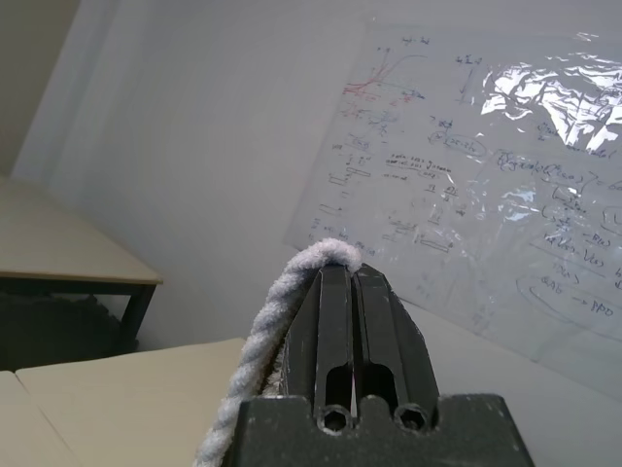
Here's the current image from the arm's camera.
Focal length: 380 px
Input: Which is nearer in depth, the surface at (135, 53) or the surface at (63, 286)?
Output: the surface at (63, 286)
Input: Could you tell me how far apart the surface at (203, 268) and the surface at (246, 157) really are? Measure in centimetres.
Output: ~48 centimeters
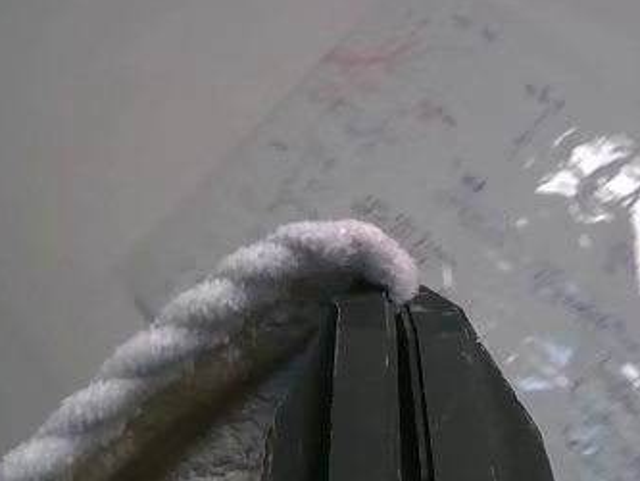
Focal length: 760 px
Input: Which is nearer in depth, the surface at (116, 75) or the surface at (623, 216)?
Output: the surface at (623, 216)
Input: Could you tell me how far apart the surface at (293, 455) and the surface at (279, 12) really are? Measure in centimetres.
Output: ~144 centimeters
